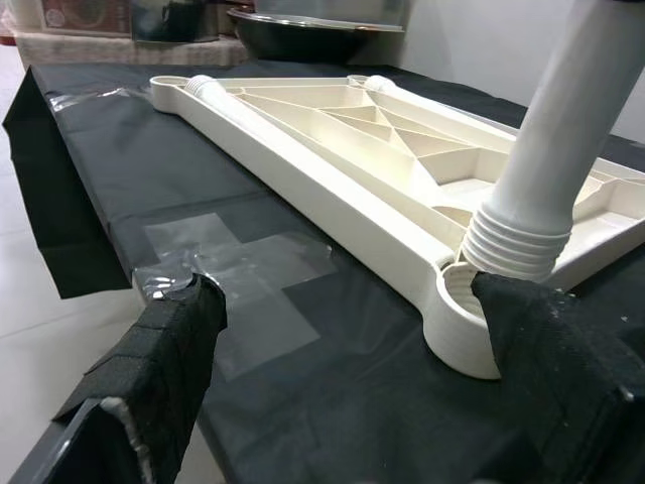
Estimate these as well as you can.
Can you tell how far the socket at x=460, y=328 is from the camera, in mm?
194 mm
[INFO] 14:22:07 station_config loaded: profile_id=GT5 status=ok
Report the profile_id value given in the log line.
The profile_id is GT5.
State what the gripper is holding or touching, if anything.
The gripper doesn't appear to be holding anything; its jaws are open, with the right one close to the ring-shaped corner of a cream plastic frame.
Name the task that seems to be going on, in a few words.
Assembling a plastic rack or stand
Has pixel x=419, y=334 got more than 180 mm of space between it and the camera? (yes/no)
yes
Camera distance of pixel x=399, y=227, in mm?
257 mm
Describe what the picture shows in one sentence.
Two black gripper fingers are open over a table covered in black sheeting, where a cream plastic frame with ring-shaped corners lies with a white ridged tube standing at its near corner.
From the camera, how far is pixel x=285, y=153, in mm?
344 mm
